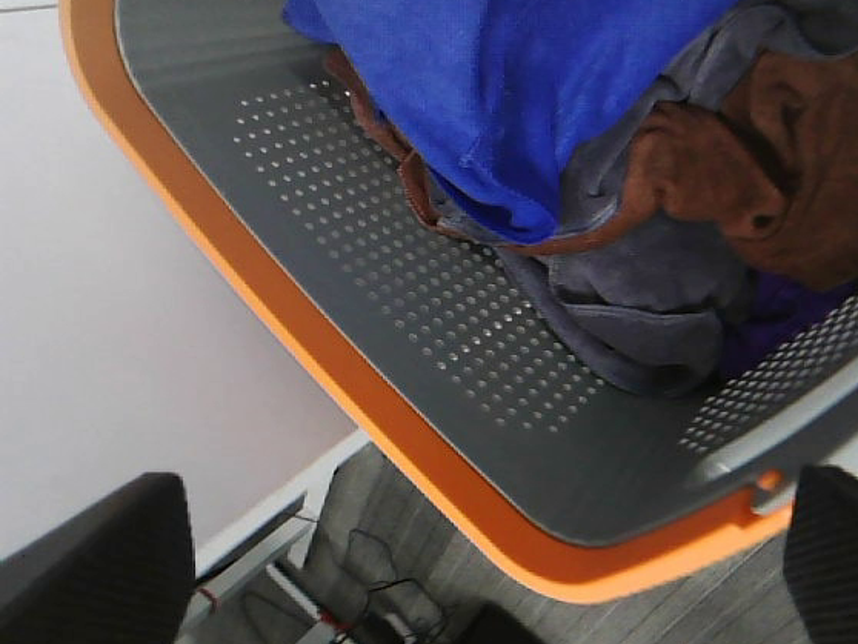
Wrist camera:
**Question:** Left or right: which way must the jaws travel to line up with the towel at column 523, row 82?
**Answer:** Right.

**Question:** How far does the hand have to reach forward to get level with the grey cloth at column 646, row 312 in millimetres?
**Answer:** 250 millimeters.

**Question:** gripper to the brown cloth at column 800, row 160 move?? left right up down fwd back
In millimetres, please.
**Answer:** 135 millimeters right; 22 millimeters up; 224 millimeters forward.

